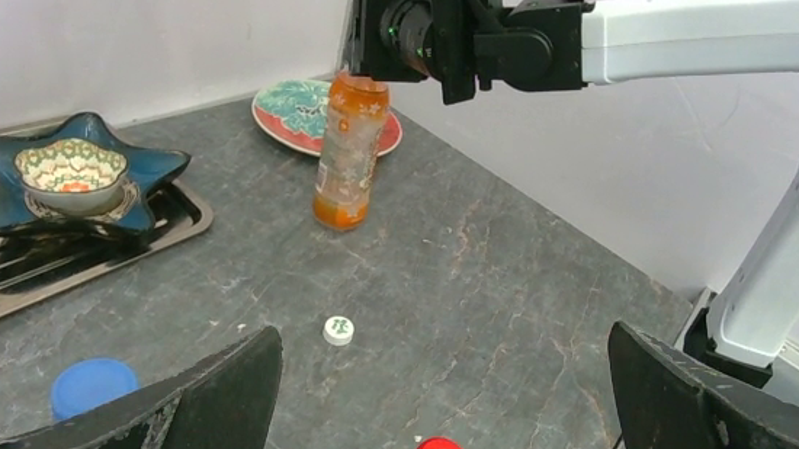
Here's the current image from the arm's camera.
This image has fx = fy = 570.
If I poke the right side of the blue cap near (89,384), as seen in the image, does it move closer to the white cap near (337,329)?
No.
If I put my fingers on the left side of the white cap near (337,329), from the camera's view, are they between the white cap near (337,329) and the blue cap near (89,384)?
Yes.
